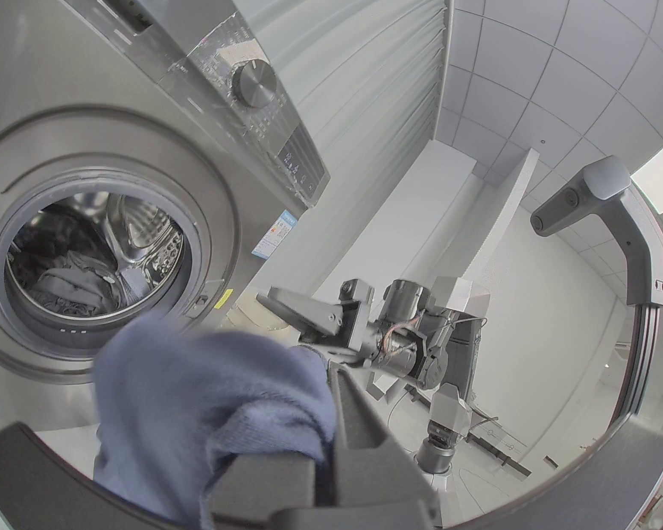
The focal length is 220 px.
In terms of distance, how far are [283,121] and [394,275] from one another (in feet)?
8.409

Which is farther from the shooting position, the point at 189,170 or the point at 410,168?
the point at 410,168

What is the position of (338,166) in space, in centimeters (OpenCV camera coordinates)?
(5.2, -69.0, 147.1)

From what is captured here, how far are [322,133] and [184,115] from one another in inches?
44.17

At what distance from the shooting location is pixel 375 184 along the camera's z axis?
221.0 cm

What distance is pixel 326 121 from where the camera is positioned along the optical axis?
3.588 ft

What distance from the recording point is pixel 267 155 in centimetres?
29.9

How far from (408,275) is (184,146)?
108.91 inches

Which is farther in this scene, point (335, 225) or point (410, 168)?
point (410, 168)

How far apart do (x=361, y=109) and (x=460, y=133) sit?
2.078 meters

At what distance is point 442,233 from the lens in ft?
9.041

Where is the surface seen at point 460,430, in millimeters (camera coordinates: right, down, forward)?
(277, 356, 373)

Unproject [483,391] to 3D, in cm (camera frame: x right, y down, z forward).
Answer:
(188.0, 157.2, 223.2)

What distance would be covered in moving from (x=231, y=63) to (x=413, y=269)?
284.6 centimetres

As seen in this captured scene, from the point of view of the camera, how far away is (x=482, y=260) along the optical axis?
175.4 cm

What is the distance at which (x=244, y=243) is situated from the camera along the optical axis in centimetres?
39.7

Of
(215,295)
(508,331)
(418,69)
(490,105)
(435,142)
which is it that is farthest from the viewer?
(435,142)

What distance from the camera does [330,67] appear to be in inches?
33.33

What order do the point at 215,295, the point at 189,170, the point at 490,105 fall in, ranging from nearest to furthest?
1. the point at 189,170
2. the point at 215,295
3. the point at 490,105

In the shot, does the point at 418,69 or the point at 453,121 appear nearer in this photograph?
the point at 418,69

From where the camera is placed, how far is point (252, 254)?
439mm

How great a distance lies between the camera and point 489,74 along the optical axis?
140.6 centimetres

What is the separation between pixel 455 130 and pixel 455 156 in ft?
1.335
